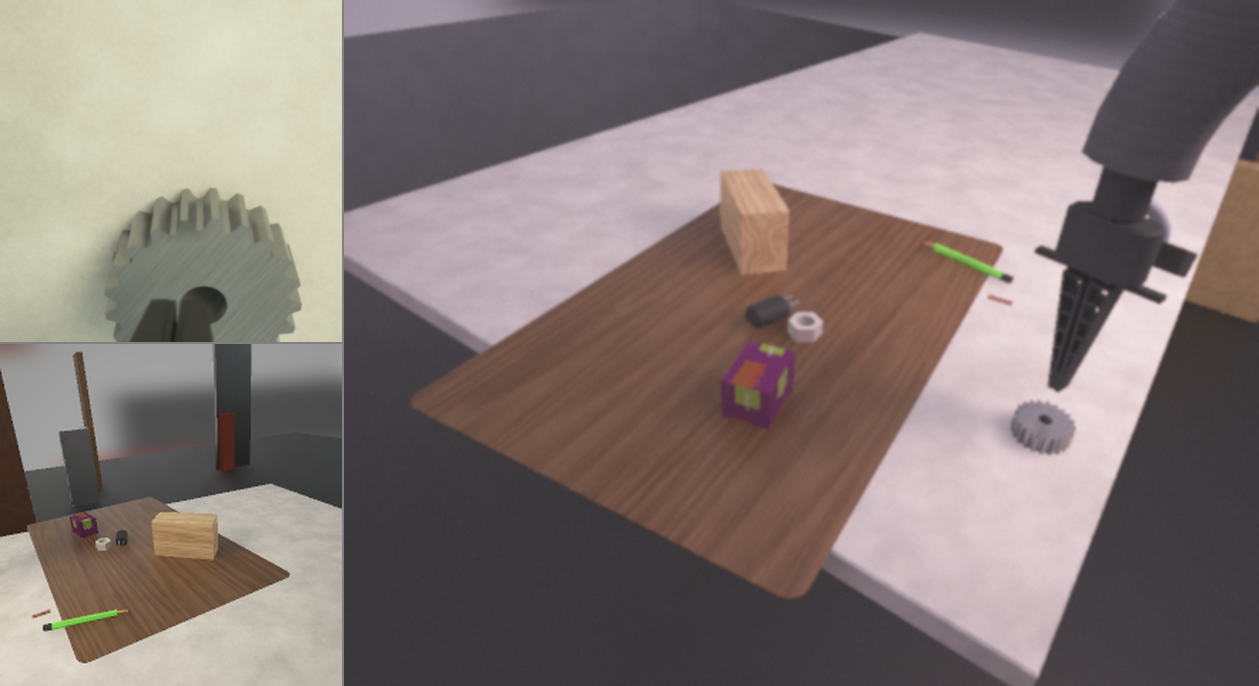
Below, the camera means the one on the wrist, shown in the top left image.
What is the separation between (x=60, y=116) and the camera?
0.155 m

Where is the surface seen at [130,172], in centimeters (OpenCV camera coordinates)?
(-1.1, 0.1, 16.1)

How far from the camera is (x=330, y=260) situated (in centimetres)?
17.0

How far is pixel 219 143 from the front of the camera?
0.156m

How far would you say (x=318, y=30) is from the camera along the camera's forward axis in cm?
14.2

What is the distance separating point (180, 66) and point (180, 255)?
0.050 meters

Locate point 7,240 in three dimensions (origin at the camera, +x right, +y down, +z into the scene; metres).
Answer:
(-0.048, 0.021, 0.171)

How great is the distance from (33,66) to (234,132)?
5.6cm

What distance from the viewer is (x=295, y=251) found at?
169 millimetres

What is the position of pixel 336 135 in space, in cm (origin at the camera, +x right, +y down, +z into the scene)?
(4.6, -1.0, 15.3)

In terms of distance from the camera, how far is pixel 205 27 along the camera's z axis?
143 millimetres

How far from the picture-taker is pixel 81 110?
154 mm

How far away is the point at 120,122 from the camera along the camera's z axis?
0.155 metres

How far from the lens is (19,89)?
0.152 metres
